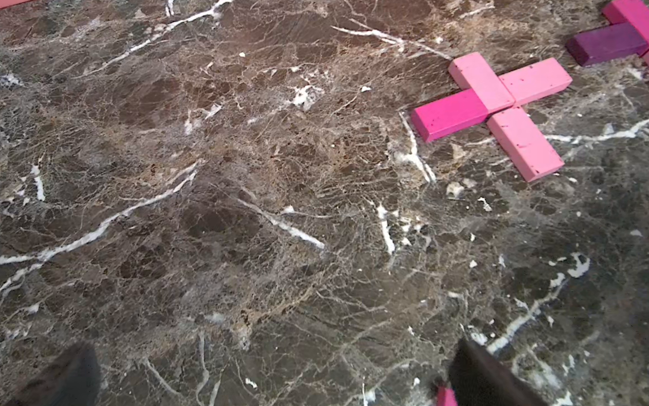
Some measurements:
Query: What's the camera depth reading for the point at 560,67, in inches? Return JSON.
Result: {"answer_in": 15}
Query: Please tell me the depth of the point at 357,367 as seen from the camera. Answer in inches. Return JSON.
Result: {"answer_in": 12}
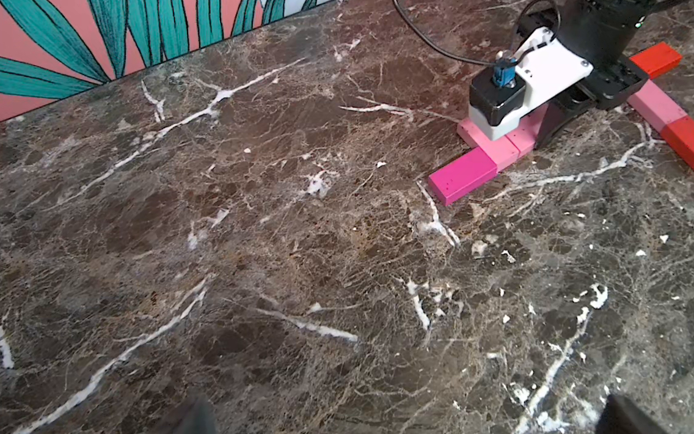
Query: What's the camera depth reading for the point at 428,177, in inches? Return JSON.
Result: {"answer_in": 15}
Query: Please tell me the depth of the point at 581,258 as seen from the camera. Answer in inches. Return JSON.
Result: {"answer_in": 13}
